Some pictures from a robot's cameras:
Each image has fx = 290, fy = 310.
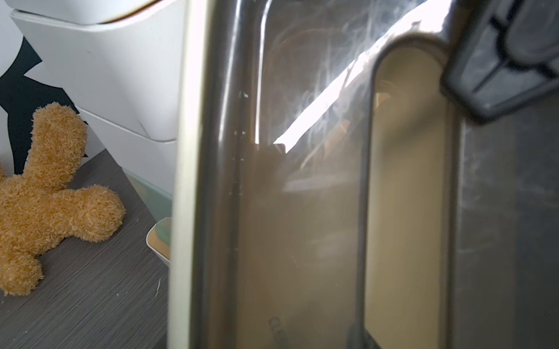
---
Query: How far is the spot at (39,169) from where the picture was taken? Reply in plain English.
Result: I'd estimate 39.8 cm.
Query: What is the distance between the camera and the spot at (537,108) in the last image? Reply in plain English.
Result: Maybe 8.9 cm.
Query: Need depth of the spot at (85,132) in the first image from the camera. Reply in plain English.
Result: Depth: 42.4 cm.
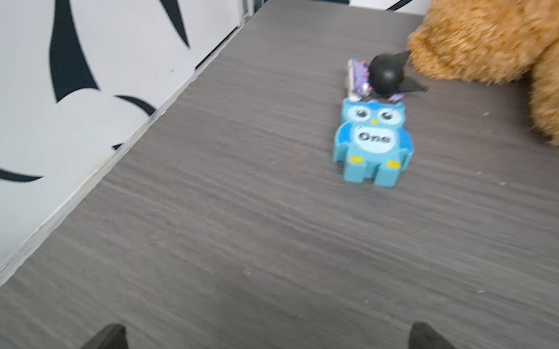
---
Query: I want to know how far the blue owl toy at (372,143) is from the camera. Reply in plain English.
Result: It's about 22.1 cm away.
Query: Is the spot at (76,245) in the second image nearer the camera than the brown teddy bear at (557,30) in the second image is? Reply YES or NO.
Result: YES
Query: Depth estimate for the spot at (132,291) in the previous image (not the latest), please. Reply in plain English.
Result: Its depth is about 37.8 cm.
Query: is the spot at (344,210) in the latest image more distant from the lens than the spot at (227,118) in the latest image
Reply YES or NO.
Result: NO
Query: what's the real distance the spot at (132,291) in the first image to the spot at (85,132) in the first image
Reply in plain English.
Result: The distance is about 23.4 cm.
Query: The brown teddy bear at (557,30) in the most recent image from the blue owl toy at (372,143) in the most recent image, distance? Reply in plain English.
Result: roughly 16.4 cm
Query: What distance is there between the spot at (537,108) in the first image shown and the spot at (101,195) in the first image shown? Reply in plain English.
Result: I'd say 43.1 cm.
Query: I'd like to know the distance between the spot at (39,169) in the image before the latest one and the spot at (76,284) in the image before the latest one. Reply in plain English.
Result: 16.4 cm or so.
